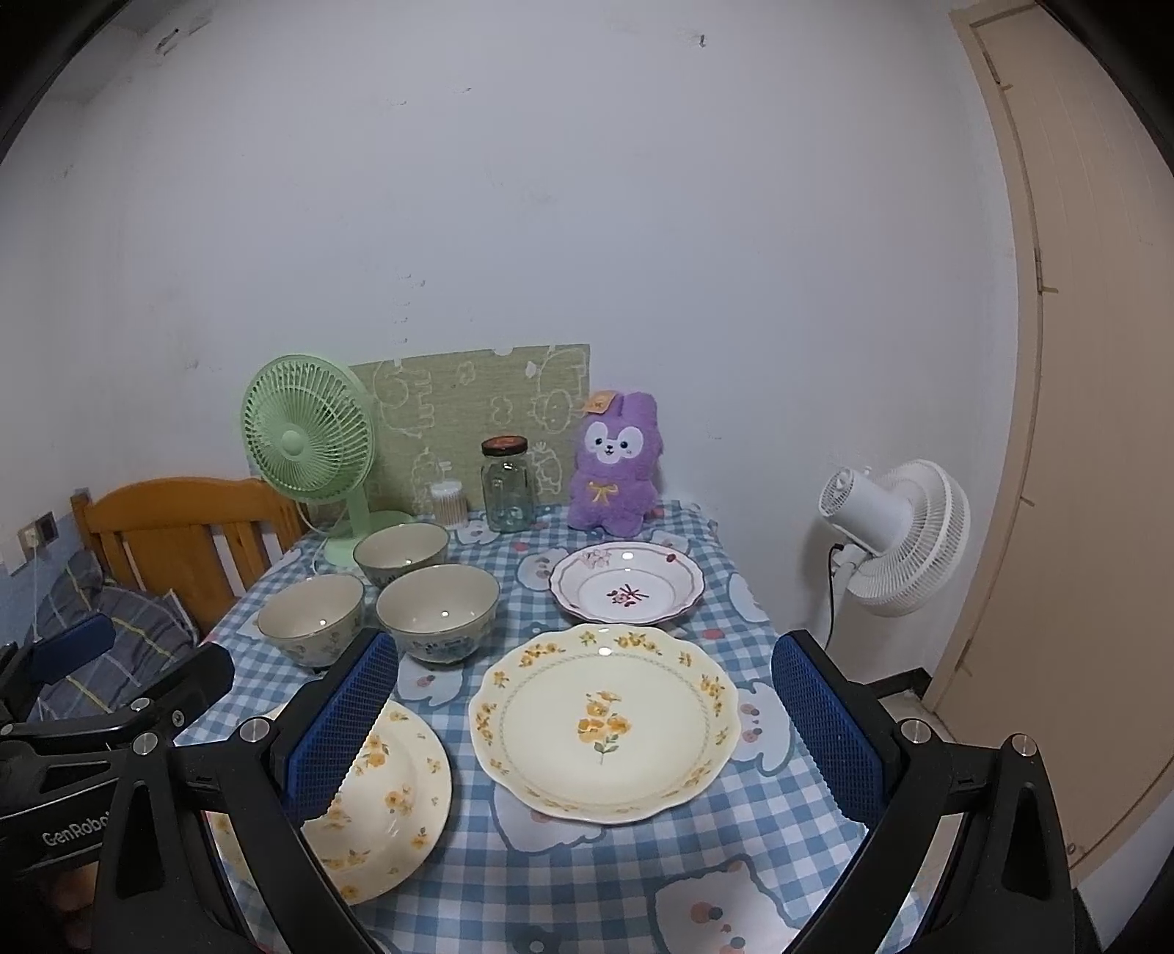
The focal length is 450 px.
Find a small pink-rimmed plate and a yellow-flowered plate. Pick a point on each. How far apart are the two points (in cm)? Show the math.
Small pink-rimmed plate: at (625, 581), depth ≈ 55.4 cm
Yellow-flowered plate: at (596, 723), depth ≈ 34.6 cm
Difference in the image plane ≈ 9.7 cm
Depth difference = 55.4 - 34.6 = 20.8 cm
Distance = √(difference in the image plane² + depth difference²) = √(9.7² + 20.8²) = 23.0 cm
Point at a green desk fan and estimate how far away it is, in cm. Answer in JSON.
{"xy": [307, 428], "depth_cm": 49.5}
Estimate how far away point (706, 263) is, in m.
0.656
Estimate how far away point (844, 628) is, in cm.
98.6
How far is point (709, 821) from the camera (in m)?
0.254
